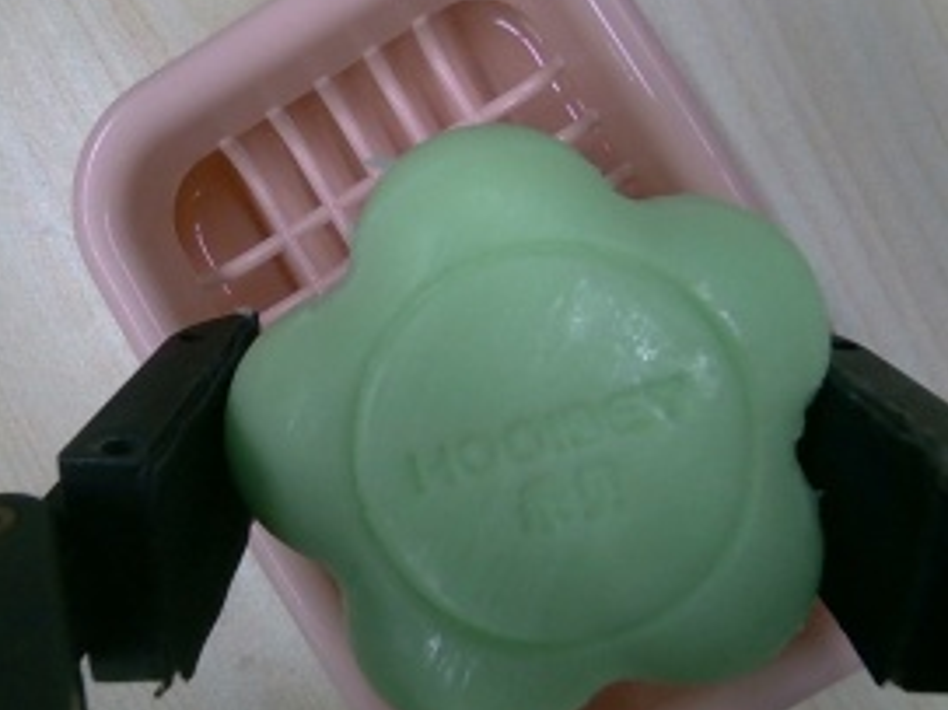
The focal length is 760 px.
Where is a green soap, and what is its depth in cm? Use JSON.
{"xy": [515, 417], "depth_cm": 6.9}
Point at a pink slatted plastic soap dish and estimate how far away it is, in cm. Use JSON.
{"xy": [470, 22], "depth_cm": 11.6}
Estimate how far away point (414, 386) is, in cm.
6.9
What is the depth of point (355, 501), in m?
0.071
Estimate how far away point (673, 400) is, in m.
0.069
